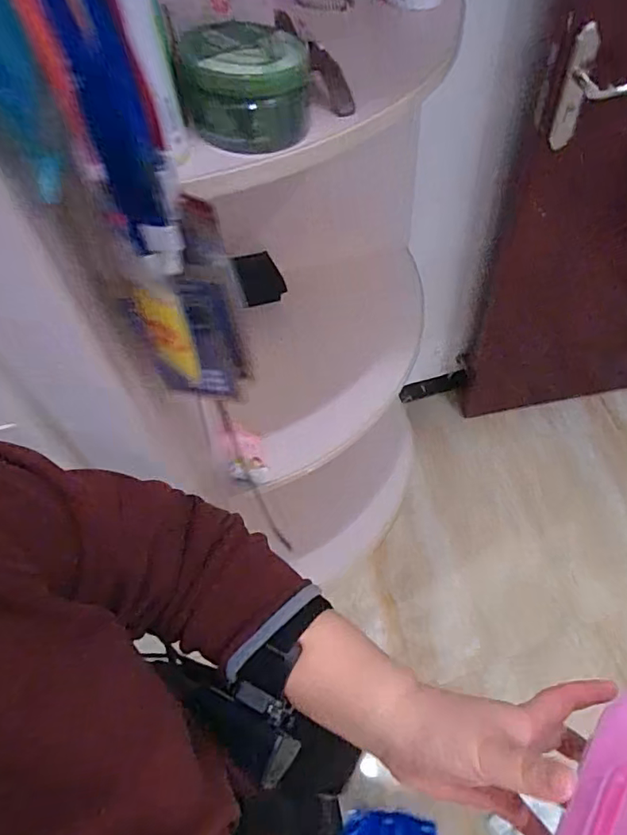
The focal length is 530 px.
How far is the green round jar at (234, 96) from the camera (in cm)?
44.6
